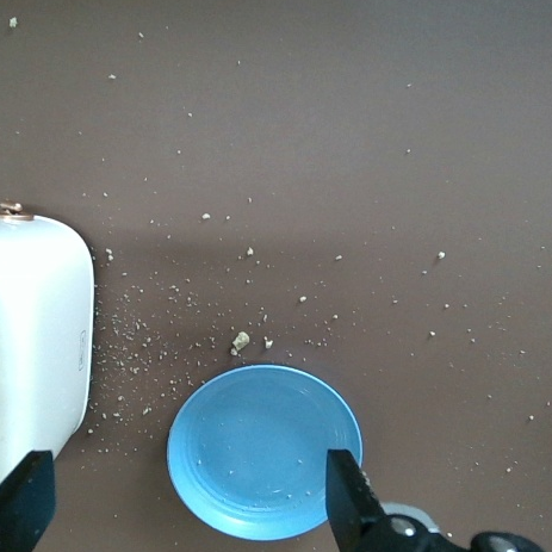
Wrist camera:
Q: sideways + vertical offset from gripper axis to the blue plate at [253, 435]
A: right: 4.4 centimetres, down: 12.2 centimetres
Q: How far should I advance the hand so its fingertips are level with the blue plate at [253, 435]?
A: ~30.8 centimetres
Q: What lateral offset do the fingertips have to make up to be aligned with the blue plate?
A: right: 4.4 centimetres
